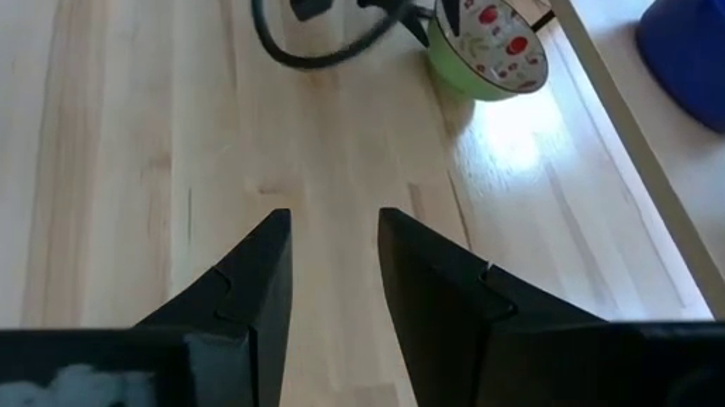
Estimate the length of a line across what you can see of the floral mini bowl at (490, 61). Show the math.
Real span: about 11.1 cm
Edge pixels: (435, 8), (536, 89)
Apparent span = sqrt((536 - 435)^2 + (89 - 8)^2) = 129 px
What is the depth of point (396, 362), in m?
0.281
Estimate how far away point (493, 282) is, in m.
0.069
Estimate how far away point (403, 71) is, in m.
0.411
